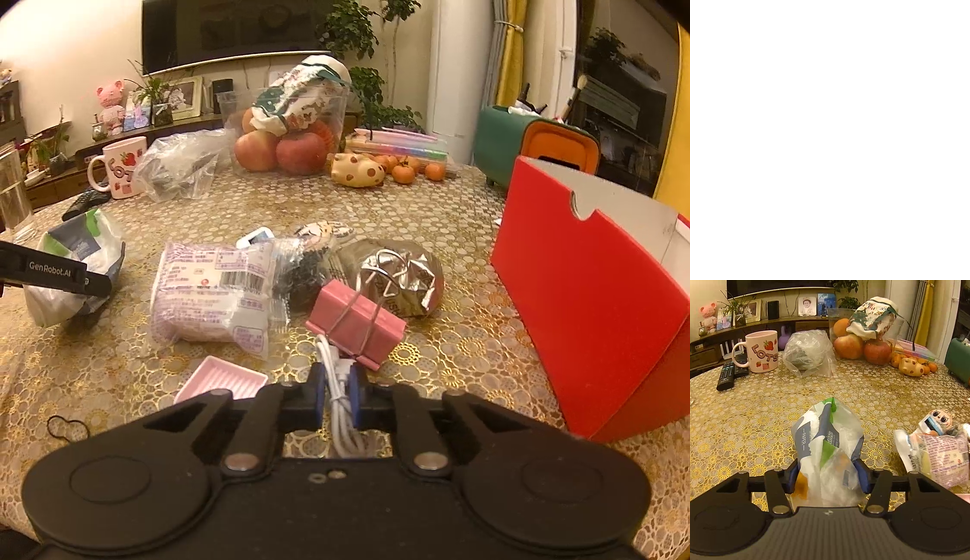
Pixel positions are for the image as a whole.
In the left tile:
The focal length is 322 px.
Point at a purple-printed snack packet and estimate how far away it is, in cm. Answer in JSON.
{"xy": [211, 293], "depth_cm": 18.2}
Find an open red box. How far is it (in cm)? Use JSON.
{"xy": [595, 311], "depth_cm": 13.7}
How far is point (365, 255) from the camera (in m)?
0.22
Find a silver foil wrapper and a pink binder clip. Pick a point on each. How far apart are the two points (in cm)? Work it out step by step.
Silver foil wrapper: pixel (397, 276), depth ≈ 21.1 cm
Pink binder clip: pixel (356, 323), depth ≈ 17.4 cm
Offset in the image plane ≈ 4.1 cm
Depth offset = 21.1 − 17.4 = 3.7 cm
Distance = √(offset in the image plane² + depth offset²) = √(4.1² + 3.7²) = 5.5 cm
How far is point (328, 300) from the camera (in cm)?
17.7
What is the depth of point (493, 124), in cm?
42.3
